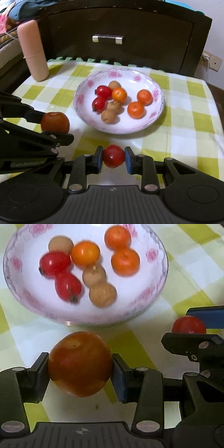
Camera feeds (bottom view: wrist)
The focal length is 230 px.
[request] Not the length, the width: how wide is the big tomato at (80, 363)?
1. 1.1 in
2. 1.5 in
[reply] 2. 1.5 in
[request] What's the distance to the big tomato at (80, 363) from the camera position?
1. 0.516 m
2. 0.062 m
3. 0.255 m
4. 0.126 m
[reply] 4. 0.126 m
